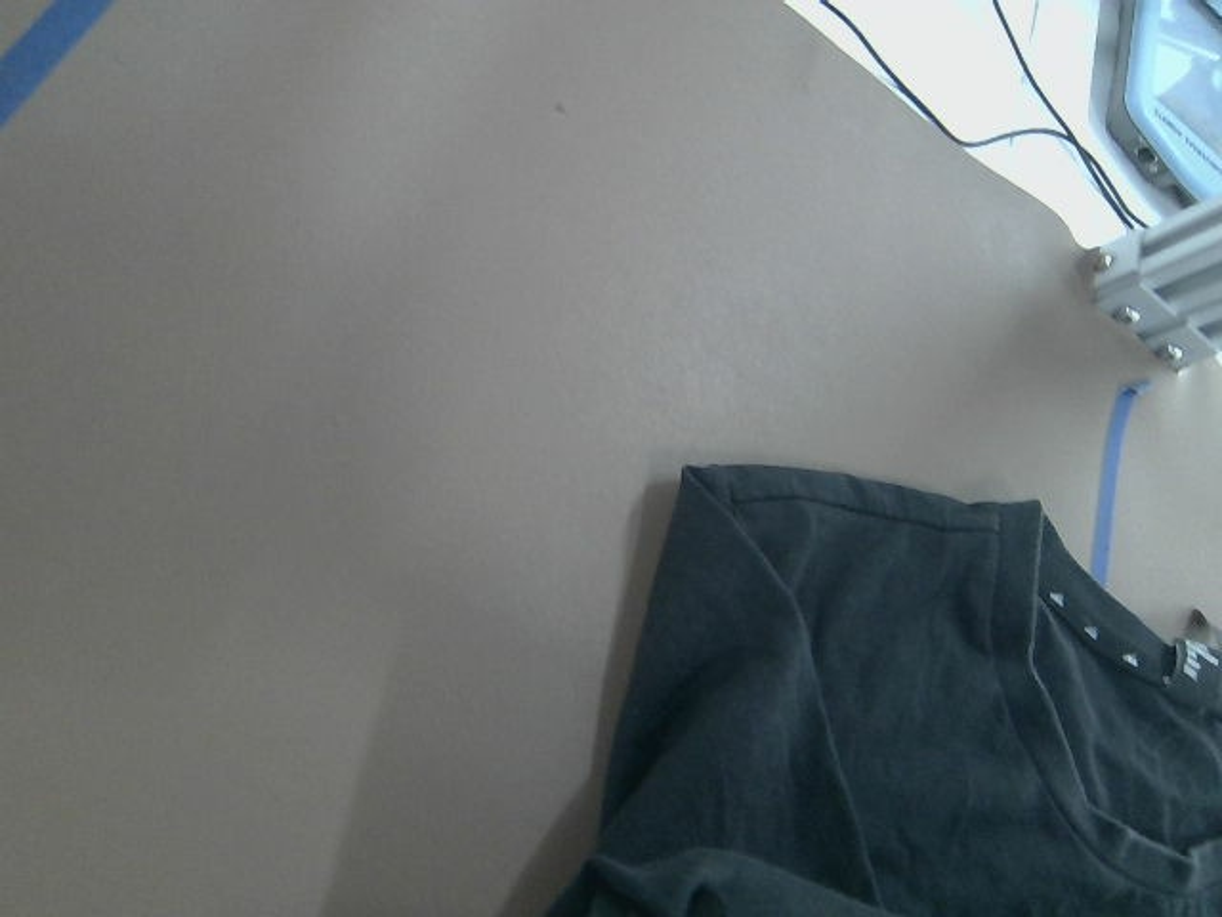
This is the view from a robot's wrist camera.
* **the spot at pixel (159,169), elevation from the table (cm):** 0.0
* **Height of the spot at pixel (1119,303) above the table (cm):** 1.6
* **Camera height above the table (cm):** 22.6
